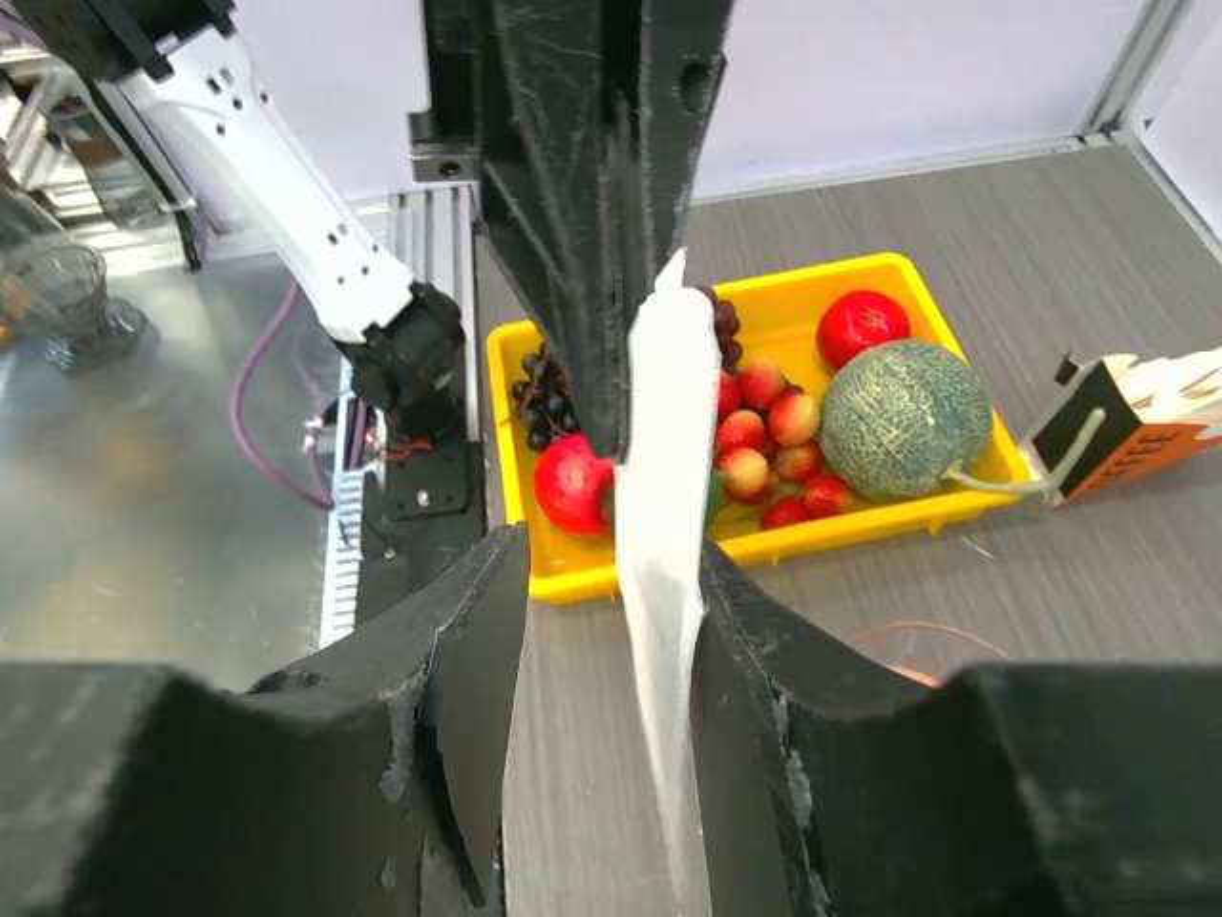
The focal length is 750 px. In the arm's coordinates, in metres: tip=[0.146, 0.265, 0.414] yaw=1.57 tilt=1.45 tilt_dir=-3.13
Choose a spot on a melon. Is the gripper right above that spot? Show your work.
Melon: pixel (905, 428)
Going straight down, the gripper lands at: (641, 820)
Error right in the image ~ 0.182 m
Error up in the image ~ 0.223 m
Image right, in the arm's axes = (cos(yaw), sin(yaw)) = (cos(1.57), sin(1.57)) = (0.001, 1.000)
Image up, in the arm's axes = (-sin(yaw), cos(yaw)) = (-1.000, 0.001)
Move = error right * image right + error up * image up = 0.182 * (0.001, 1.000) + 0.223 * (-1.000, 0.001) = (-0.223, 0.182) m
New position = tip + move = (0.146, 0.265) + (-0.223, 0.182) = (-0.077, 0.447) m
Distance to move = sqrt((-0.223)**2 + 0.182**2) = 0.288 m
Lined up (within 0.02 m)? 0.288 >= 0.02, so no
